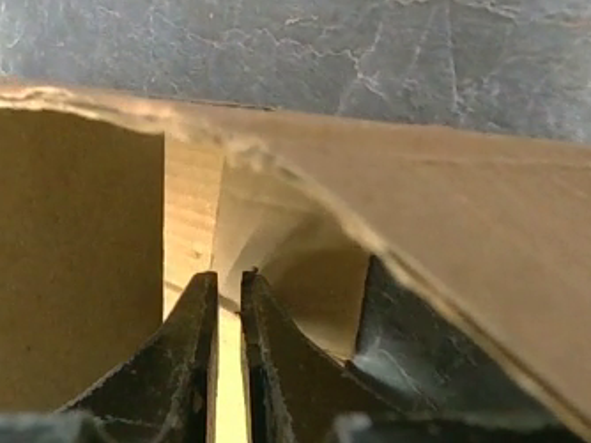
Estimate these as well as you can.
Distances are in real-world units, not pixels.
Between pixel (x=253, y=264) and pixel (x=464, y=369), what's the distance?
0.054 m
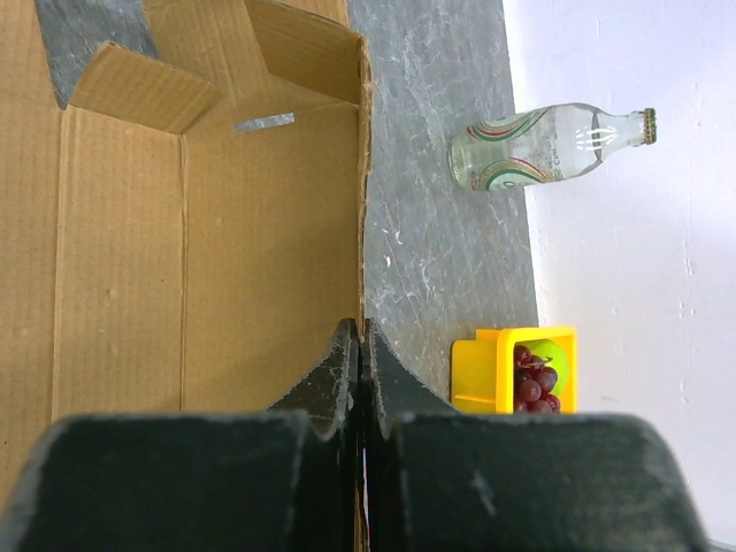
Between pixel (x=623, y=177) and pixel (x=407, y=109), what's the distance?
0.354 m
